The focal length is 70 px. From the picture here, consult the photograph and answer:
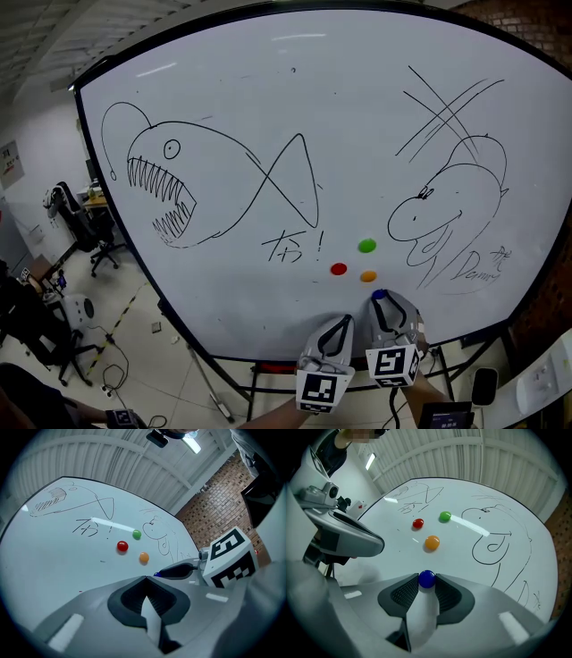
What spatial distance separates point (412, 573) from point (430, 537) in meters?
0.077

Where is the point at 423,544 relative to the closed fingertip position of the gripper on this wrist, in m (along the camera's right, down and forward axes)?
(-0.004, -0.048, 0.035)

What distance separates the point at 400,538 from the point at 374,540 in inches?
3.60

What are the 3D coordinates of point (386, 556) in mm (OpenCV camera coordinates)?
(-100, 34, 143)

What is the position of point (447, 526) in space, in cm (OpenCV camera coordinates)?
(4.3, -3.6, 15.3)

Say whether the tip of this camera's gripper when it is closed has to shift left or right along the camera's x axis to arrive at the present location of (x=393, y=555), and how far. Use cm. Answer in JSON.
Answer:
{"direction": "left", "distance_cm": 7.2}

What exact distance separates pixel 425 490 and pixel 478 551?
1.094 feet

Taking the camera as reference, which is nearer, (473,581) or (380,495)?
(473,581)

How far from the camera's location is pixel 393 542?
6.24 inches

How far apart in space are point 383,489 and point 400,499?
12.148 ft

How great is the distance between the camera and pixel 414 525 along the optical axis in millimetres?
163

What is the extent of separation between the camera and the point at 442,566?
0.376ft

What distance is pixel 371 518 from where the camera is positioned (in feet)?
0.828

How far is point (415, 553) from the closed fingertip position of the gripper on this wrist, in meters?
0.046

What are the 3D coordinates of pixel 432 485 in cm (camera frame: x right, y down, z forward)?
(2.0, -30.0, 29.6)

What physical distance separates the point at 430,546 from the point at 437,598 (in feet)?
0.300

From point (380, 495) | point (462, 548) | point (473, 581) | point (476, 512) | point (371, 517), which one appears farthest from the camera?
point (380, 495)

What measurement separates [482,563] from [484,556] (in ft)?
0.054

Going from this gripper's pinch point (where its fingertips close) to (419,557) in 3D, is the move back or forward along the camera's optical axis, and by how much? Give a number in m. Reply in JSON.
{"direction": "forward", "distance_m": 0.023}

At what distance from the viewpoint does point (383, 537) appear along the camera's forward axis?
0.174m

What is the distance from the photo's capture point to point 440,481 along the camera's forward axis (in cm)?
31.7

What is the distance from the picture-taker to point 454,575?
103 mm

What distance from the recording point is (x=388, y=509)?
0.250m

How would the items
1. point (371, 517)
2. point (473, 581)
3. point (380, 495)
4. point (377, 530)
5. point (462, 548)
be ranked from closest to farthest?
point (473, 581) < point (462, 548) < point (377, 530) < point (371, 517) < point (380, 495)

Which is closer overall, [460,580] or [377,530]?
[460,580]

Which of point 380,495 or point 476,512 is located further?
point 380,495

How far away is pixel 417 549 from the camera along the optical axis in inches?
5.43
